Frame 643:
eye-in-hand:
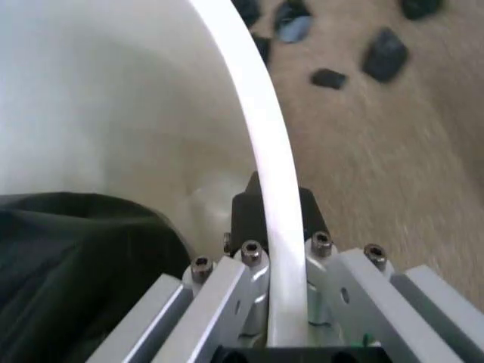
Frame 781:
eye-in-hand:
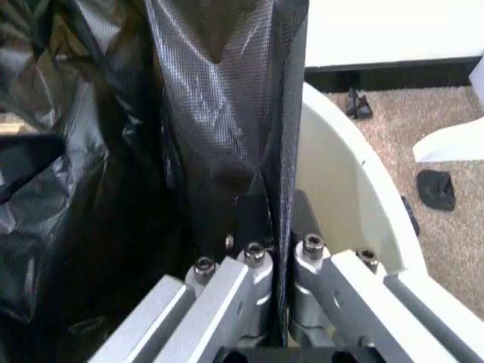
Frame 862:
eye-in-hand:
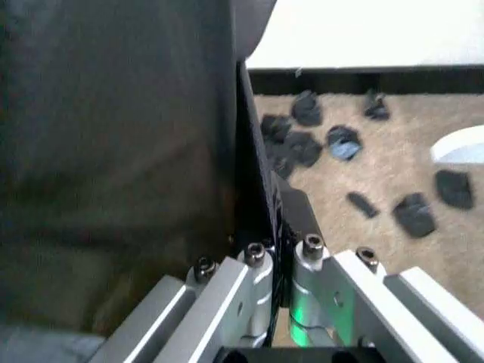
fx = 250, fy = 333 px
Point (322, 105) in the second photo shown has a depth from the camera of 191 millimeters.
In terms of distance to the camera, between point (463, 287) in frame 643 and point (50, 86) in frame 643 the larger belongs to point (463, 287) in frame 643.
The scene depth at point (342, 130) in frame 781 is 180 millimeters.
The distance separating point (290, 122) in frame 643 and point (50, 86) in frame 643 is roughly 295 millimeters.
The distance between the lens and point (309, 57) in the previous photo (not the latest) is 447 millimeters.
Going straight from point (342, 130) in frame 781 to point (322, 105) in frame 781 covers 23 millimeters.
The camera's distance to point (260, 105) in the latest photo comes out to 541 millimeters.
